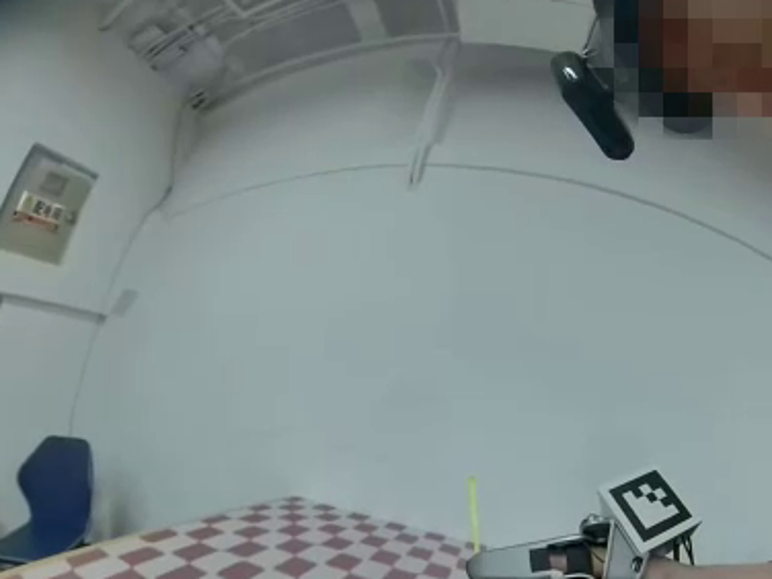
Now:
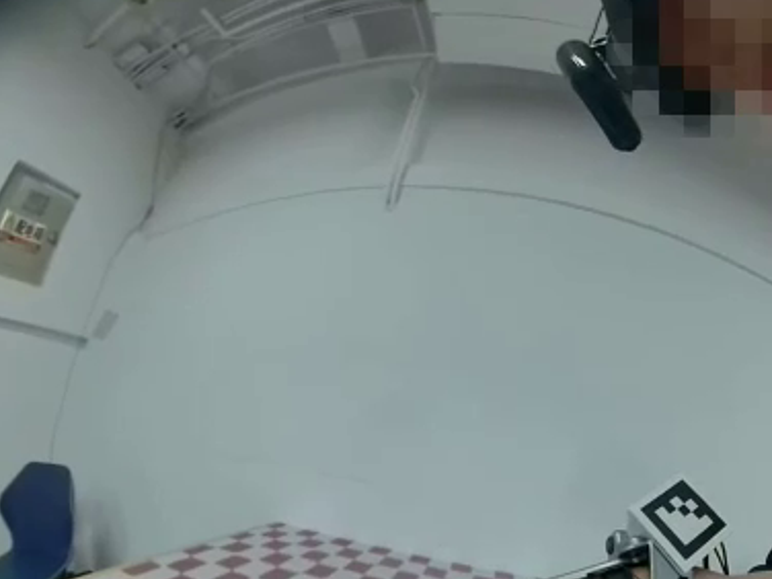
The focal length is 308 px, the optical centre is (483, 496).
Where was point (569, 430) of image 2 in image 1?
[588, 412]
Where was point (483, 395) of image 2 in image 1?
[503, 374]
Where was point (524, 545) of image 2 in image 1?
[538, 525]
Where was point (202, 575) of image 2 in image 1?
[219, 544]
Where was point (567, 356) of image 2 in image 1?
[589, 337]
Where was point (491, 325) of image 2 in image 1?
[513, 304]
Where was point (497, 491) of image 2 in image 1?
[514, 471]
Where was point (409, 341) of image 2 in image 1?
[430, 319]
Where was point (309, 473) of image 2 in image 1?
[326, 448]
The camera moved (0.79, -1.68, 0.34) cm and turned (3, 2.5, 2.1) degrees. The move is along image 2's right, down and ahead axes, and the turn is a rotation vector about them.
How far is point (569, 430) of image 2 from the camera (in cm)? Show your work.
Match in image 1: (588, 412)
Lens distortion: small
With the camera's turn undone = (588, 412) rotated by (-3, -2.5, -2.1) degrees = (569, 427)
Disparity in y = 427 - 430 = -3 px, too small to triangulate
Estimated depth: about 97.2 cm
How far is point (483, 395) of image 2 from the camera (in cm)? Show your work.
Match in image 1: (503, 374)
Lens distortion: small
With the camera's turn undone = (503, 374) rotated by (-3, -2.5, -2.1) degrees = (485, 392)
Disparity in y = 392 - 395 = -3 px, too small to triangulate
Estimated depth: about 97.0 cm
